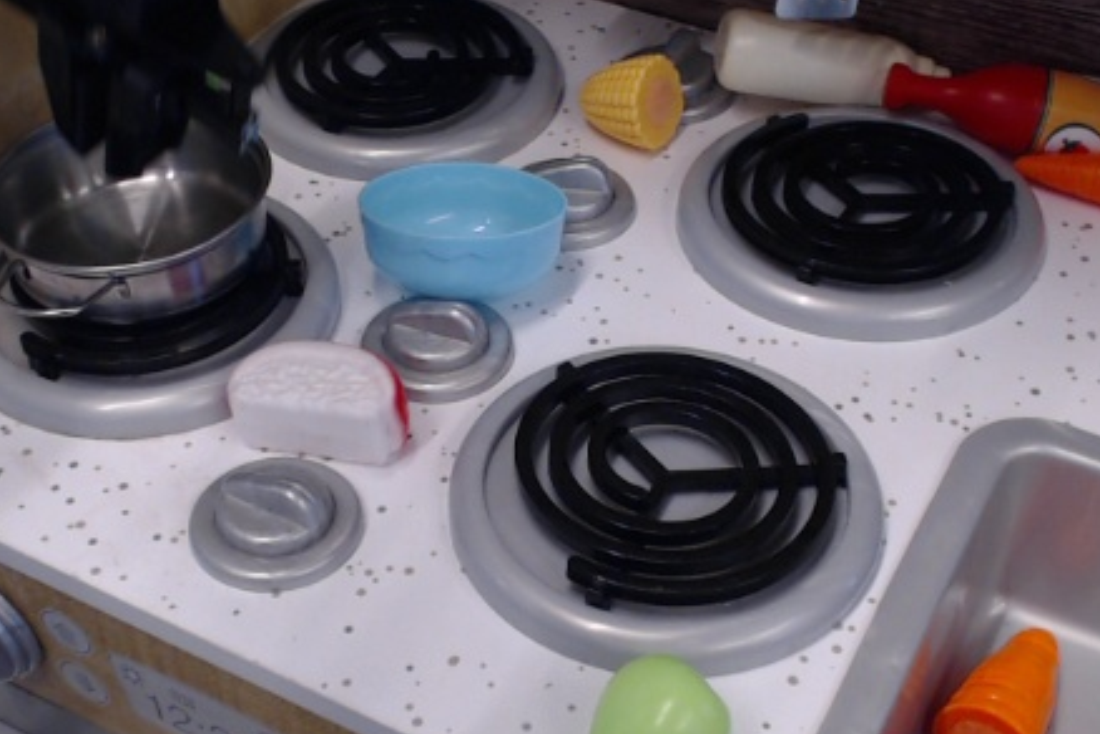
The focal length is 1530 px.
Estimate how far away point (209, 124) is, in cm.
47.9
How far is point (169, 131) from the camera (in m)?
0.52
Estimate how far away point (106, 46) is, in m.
0.48
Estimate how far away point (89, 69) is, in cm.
49.2
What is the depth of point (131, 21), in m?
0.46
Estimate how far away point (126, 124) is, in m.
0.48
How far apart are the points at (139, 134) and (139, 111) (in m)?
0.01
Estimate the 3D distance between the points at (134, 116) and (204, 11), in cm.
4.0
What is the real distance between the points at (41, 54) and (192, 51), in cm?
5.7
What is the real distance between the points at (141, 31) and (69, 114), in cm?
5.5
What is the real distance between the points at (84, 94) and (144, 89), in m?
0.04
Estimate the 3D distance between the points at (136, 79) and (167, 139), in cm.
4.9
